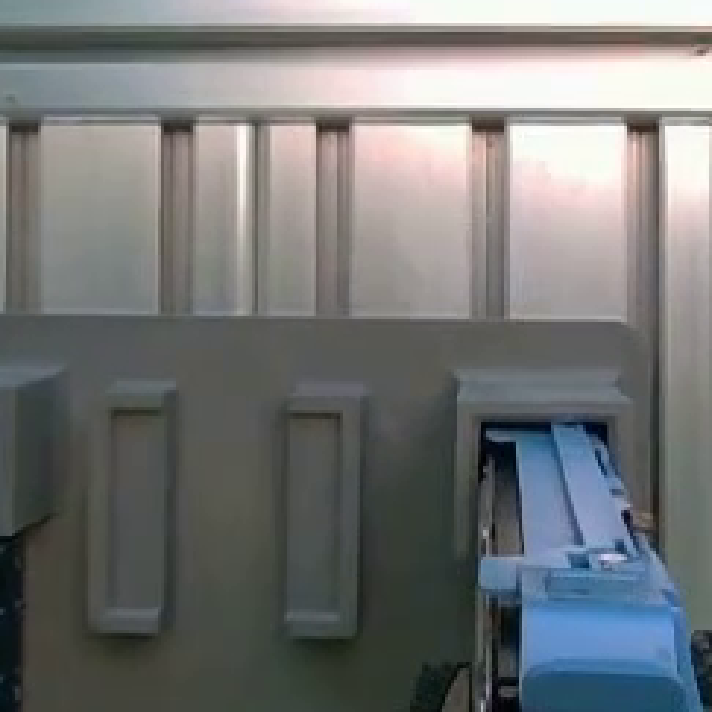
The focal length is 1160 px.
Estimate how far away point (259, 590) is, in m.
0.28
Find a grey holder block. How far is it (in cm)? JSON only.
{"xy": [323, 414], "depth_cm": 27.9}
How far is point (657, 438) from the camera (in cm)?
29.5
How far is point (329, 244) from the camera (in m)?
0.29
